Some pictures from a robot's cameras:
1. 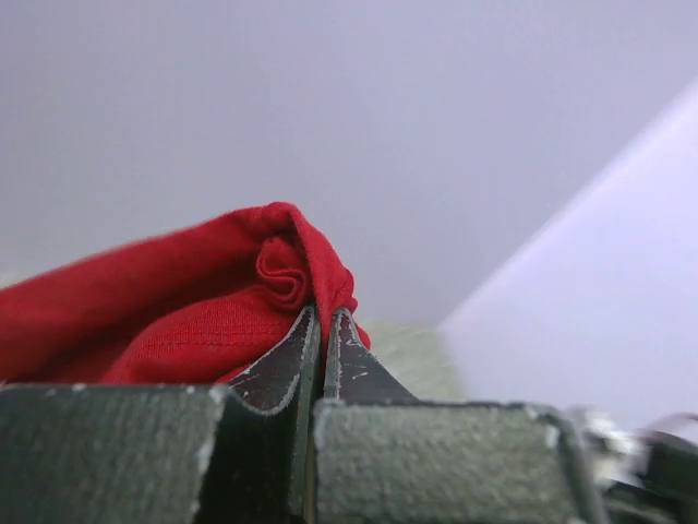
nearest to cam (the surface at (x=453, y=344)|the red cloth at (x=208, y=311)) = The red cloth at (x=208, y=311)
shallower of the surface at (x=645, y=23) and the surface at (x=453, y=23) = The surface at (x=453, y=23)
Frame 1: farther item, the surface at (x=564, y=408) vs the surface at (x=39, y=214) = The surface at (x=564, y=408)
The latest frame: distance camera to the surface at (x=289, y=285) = 0.14 m
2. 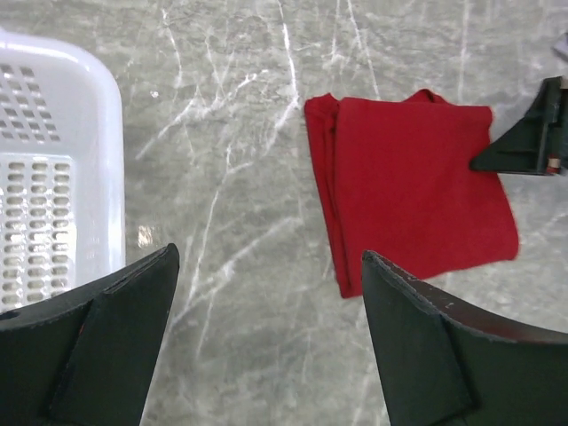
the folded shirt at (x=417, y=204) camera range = 0.40 m
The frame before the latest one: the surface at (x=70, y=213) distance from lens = 0.60 m
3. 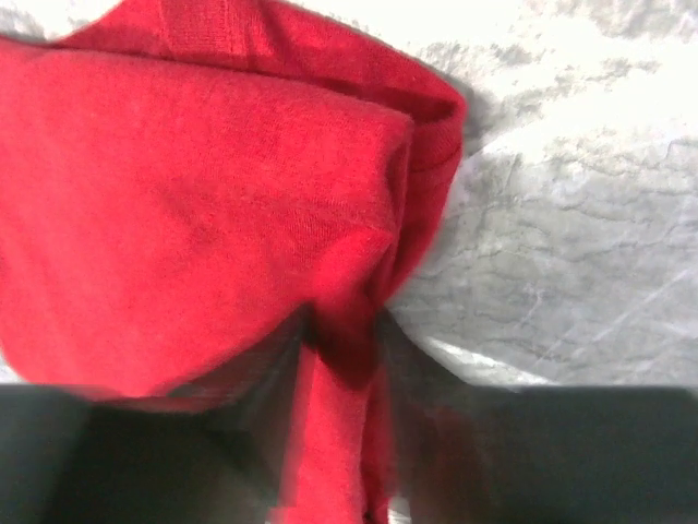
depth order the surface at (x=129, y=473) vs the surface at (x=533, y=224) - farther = The surface at (x=533, y=224)
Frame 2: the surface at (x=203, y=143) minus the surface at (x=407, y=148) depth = -0.06 m
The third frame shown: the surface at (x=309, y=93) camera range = 0.11 m
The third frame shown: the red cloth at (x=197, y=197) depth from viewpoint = 0.14 m
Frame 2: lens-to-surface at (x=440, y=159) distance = 0.41 m
